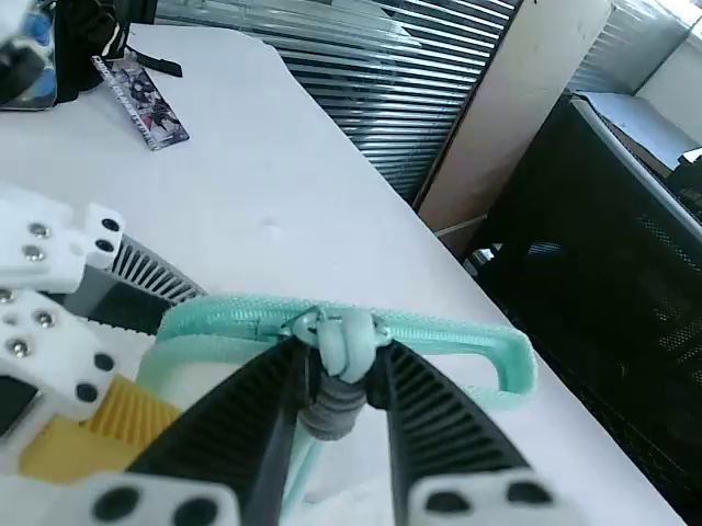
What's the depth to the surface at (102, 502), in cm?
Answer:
7.3 cm.
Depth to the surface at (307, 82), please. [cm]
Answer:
92.1 cm.
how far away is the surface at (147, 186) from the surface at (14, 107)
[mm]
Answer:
127 mm.
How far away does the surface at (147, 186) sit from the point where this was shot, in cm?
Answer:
44.7 cm.
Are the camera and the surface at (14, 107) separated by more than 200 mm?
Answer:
Yes.
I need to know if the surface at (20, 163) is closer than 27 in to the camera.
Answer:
Yes.
